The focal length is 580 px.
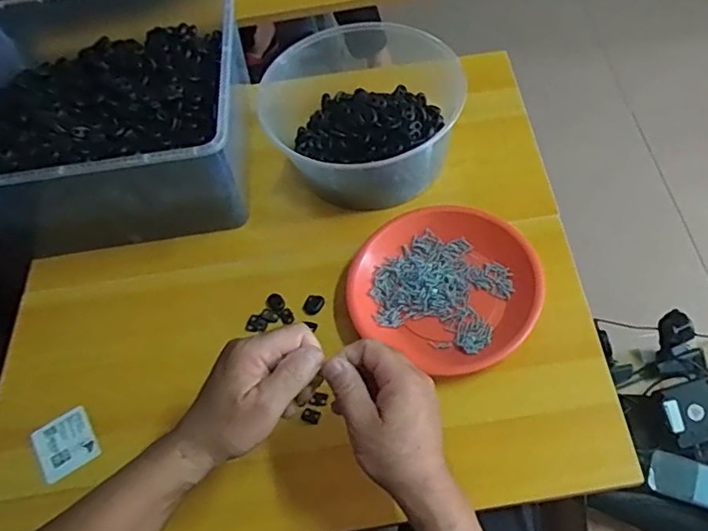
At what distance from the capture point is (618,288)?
1.412 metres

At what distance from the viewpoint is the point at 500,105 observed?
2.440 ft

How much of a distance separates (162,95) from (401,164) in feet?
0.938

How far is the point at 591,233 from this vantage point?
151.2 centimetres

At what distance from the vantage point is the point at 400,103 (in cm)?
71.7

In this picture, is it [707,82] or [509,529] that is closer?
[509,529]

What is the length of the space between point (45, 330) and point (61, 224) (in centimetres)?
11.1

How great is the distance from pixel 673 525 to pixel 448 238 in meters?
0.448

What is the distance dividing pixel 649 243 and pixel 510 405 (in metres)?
1.049

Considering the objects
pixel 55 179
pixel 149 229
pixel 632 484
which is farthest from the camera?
pixel 149 229

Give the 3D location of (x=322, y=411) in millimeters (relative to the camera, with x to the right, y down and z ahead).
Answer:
(-27, 137, 548)

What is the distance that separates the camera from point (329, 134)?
0.719 metres

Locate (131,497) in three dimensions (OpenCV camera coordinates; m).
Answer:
(-0.148, 0.158, 0.415)

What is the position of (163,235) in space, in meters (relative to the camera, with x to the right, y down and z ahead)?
(-0.205, -0.033, 0.683)

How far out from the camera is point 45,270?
0.687m

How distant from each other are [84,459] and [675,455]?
65.8cm

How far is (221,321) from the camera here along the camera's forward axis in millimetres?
612

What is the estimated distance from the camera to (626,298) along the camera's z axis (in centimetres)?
137.9

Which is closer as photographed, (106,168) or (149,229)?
(106,168)

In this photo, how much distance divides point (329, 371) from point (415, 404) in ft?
0.237

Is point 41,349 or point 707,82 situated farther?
point 707,82

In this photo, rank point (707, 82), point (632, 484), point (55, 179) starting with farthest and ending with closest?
point (707, 82), point (55, 179), point (632, 484)

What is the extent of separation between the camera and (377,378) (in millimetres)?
431
